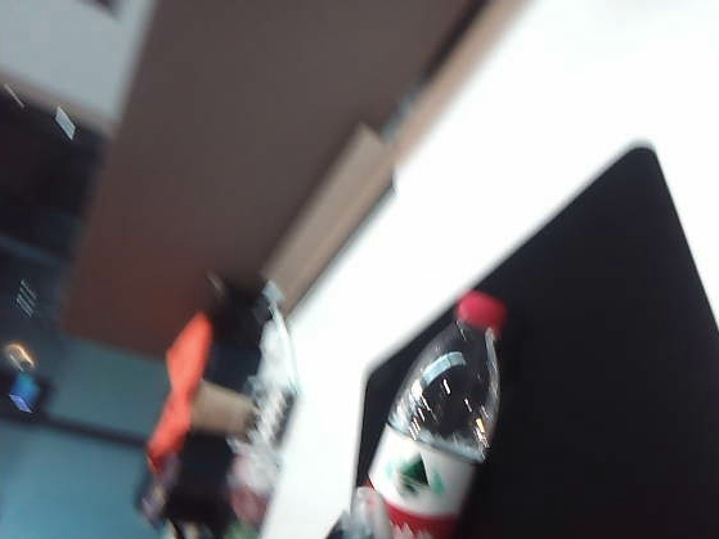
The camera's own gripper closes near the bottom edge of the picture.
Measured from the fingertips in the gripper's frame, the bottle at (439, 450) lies 24 mm to the right, 176 mm down and 193 mm forward.
